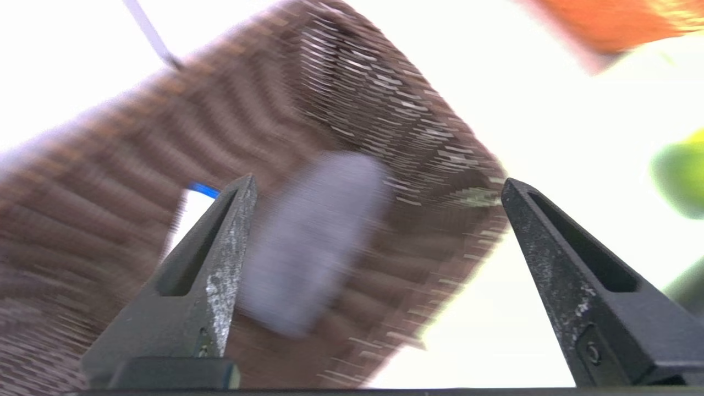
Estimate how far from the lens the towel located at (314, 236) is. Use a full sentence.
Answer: The depth of the towel located at (314, 236) is 26.9 centimetres.
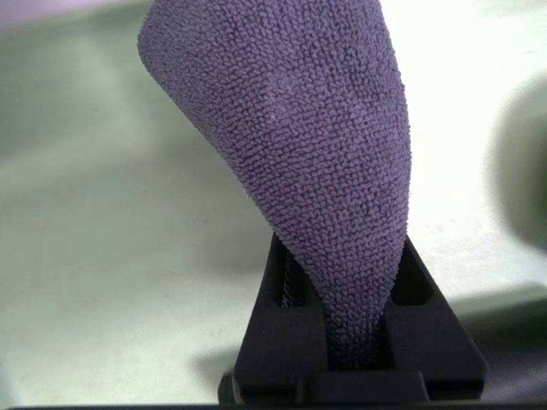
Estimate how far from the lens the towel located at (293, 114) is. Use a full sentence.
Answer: The depth of the towel located at (293, 114) is 7.2 centimetres.
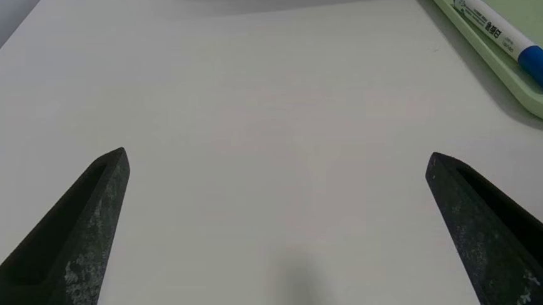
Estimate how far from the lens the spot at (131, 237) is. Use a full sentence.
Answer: The depth of the spot at (131, 237) is 21.2 centimetres.
